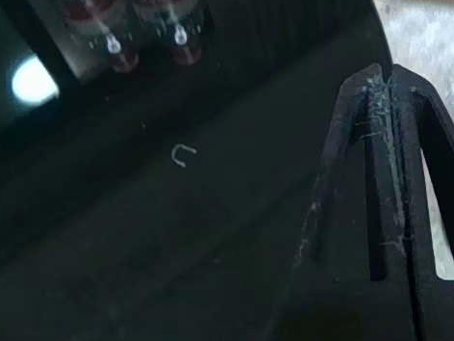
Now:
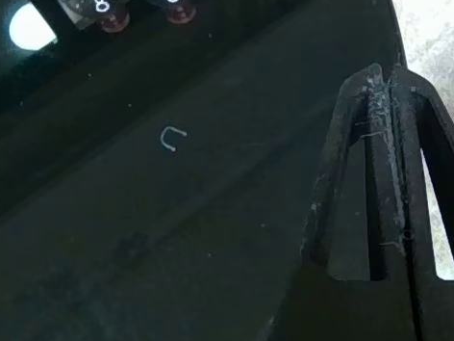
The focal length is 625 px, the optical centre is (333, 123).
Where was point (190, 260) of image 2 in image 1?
[198, 265]
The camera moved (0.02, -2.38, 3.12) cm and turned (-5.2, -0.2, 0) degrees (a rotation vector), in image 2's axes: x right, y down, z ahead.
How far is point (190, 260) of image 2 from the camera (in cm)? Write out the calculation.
In image 1: (198, 265)
Lens distortion: small
Without the rotation = (198, 265) rotated by (5.2, 0.2, 0) degrees = (202, 206)
Parallax in y = 206 - 260 = -54 px
Pixels from centre = 206 - 123 = 83 px
Depth = (focal length × move down - pixels from centre × move ahead) / parallax = (625 × (-2.38) - 83 × 3.12) / (-54) = (-1487.5 - 258.96) / (-54) = -1746.46 / (-54) = 32.3 cm
